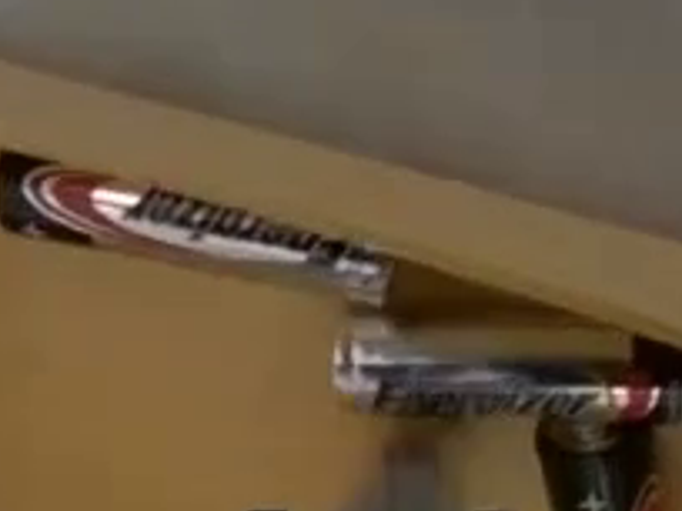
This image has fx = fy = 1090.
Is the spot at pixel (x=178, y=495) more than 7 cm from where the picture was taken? yes
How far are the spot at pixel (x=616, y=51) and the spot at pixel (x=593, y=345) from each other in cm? The Euclidean distance from the spot at pixel (x=616, y=51) to the spot at pixel (x=593, y=345) measures 3.3 cm.
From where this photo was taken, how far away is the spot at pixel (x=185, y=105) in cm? The distance between the lens and the spot at pixel (x=185, y=105) is 14.3 cm.
